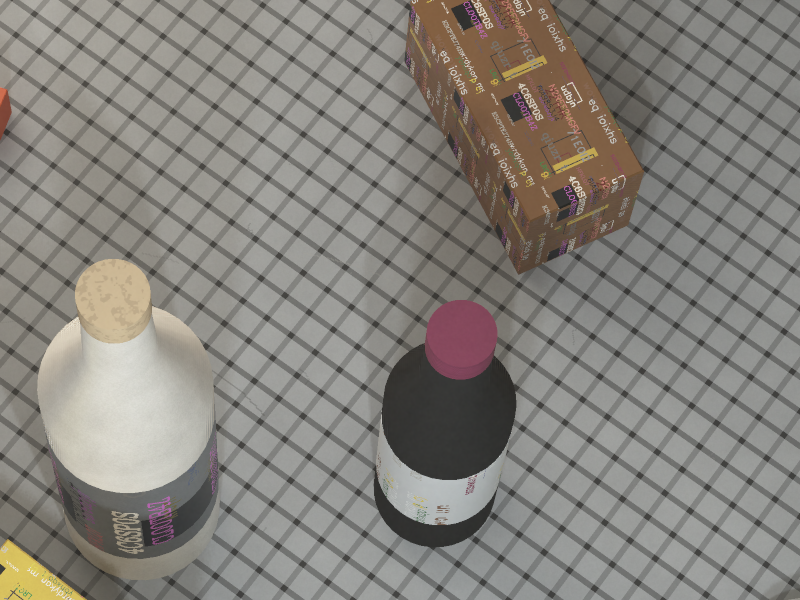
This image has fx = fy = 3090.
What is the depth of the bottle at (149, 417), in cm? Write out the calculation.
Actual span: about 7.3 cm
Endpoints: (44, 424), (214, 414)
Apparent span = sqrt((214 - 44)^2 + (424 - 414)^2) = 170 px
Distance from the camera = focal length * actual span / apparent span = 3090 * 7.3 / 170 = 132.7 cm
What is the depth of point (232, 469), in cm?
151.7
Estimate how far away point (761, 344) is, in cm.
155.0
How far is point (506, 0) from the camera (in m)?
1.528
